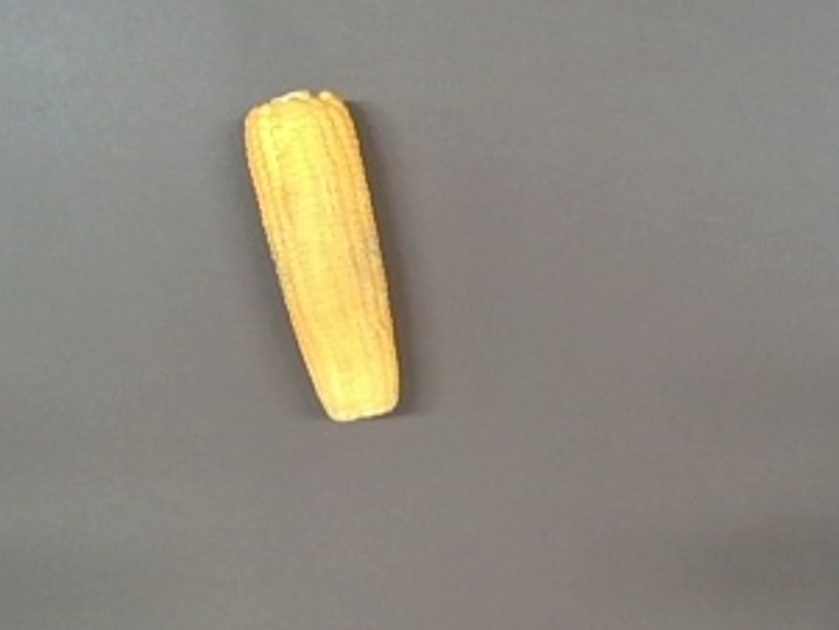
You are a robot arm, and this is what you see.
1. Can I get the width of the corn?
~1.9 inches
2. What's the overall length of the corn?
~6.0 inches
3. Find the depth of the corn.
~19.1 inches
